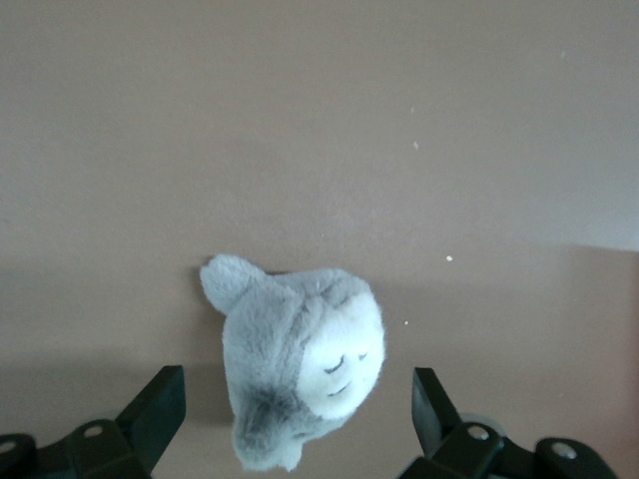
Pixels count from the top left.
In this image, is the grey-and-white plush toy less than 0.04 m from the tips of the fingers? Return a boolean. true
